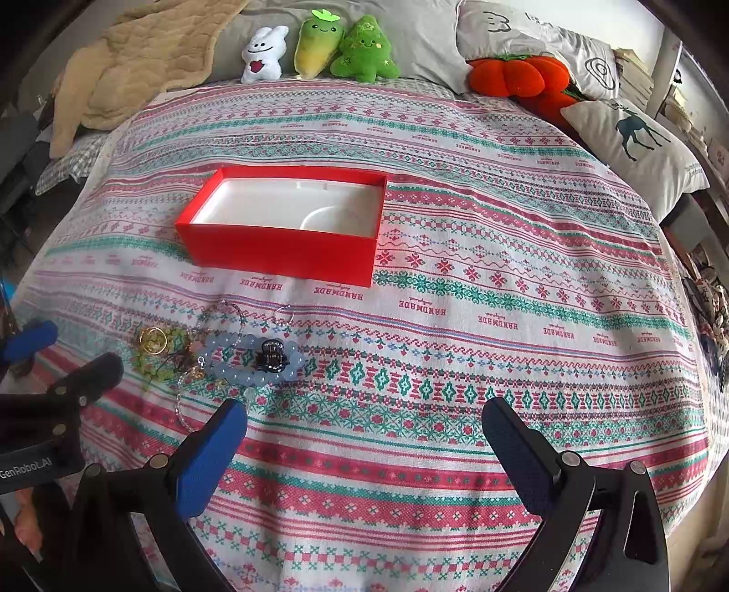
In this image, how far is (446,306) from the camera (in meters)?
0.234

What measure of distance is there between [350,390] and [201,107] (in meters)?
0.620

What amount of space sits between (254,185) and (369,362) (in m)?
0.208

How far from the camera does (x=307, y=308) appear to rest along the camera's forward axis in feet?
0.745

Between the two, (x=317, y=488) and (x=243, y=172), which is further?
(x=243, y=172)

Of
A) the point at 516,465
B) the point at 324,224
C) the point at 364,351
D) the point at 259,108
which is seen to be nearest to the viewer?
the point at 516,465

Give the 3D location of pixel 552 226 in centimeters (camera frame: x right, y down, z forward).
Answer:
(25.7, -12.9, 30.8)

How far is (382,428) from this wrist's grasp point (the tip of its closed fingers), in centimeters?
6.2

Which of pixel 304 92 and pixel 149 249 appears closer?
pixel 149 249

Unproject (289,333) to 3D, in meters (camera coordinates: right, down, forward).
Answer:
(-0.061, 0.011, 0.219)

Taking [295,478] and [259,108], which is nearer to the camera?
[295,478]

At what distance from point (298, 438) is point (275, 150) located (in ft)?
1.157

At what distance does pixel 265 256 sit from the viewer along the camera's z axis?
22.1 cm

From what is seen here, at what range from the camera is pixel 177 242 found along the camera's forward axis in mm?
248

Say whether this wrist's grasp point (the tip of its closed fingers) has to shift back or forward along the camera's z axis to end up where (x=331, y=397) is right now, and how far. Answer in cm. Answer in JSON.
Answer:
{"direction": "forward", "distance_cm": 6.1}

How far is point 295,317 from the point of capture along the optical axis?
225 mm

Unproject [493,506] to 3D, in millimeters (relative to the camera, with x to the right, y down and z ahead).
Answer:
(91, 132, 152)

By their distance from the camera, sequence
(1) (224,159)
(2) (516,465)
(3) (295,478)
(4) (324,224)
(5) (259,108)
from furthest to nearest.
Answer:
(5) (259,108), (1) (224,159), (4) (324,224), (3) (295,478), (2) (516,465)

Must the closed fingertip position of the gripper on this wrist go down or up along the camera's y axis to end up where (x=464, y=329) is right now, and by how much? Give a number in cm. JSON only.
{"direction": "up", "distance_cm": 2.9}

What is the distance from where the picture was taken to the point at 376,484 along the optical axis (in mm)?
158

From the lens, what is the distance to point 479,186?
0.318 metres

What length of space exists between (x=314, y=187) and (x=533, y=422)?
0.287 m

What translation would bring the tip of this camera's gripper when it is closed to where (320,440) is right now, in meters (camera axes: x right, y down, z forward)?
(-0.030, 0.041, 0.040)

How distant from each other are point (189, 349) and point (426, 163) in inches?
14.36

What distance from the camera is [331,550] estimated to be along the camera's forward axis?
0.135 metres

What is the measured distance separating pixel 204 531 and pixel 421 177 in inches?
15.93

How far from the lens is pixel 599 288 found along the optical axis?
9.81 inches
